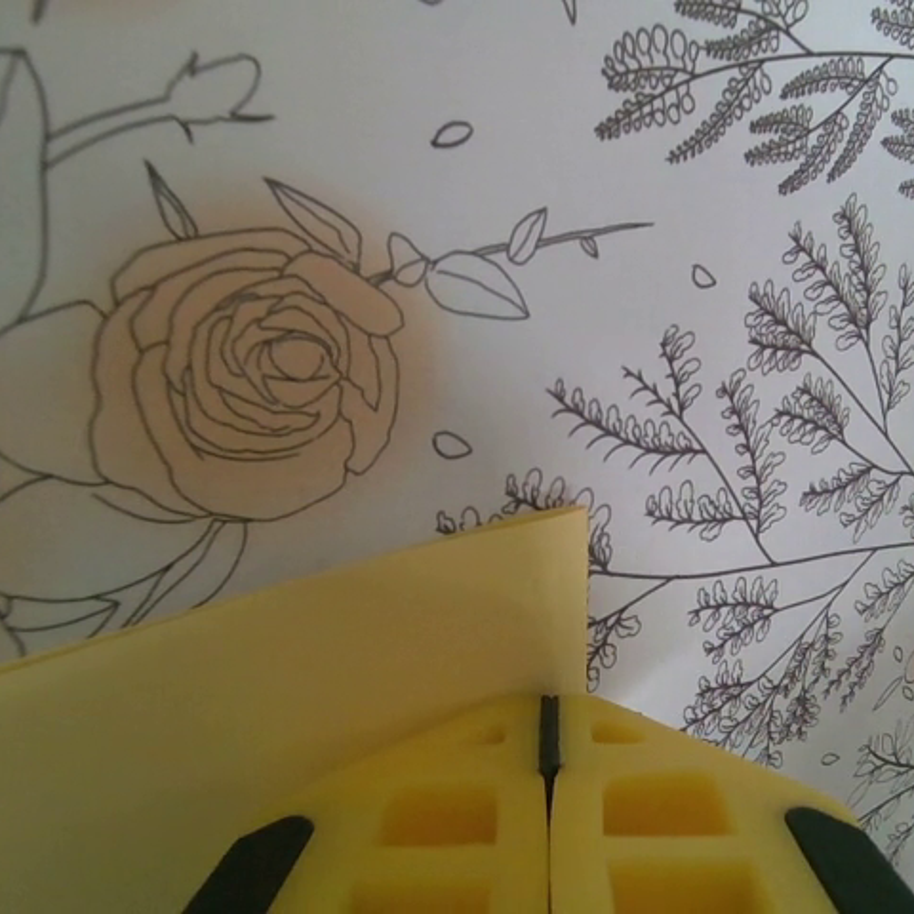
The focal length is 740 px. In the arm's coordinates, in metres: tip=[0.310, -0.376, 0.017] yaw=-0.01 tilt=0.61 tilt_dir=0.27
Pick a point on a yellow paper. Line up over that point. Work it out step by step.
Yellow paper: at (94, 772)
Where the gripper would land: (540, 722)
Error right in the image ≈ -0.048 m
Error up in the image ≈ 0.015 m (measured parallel to the ground, though from here the point appears below the landing spot)
Image right, in the arm's axes = (cos(yaw), sin(yaw)) = (cos(-0.01), sin(-0.01)) = (1.000, -0.010)
Image up, in the arm's axes = (-sin(yaw), cos(yaw)) = (0.010, 1.000)
Move = error right × image right + error up × image up = -0.048 × (1.000, -0.010) + 0.015 × (0.010, 1.000) = (-0.048, 0.015) m
New position = tip + move = (0.310, -0.376) + (-0.048, 0.015) = (0.262, -0.361) m
Distance to move = √((-0.048)² + 0.015²) = 0.050 m
Already lined up (within 0.02 m)? 0.050 ≥ 0.02, so no
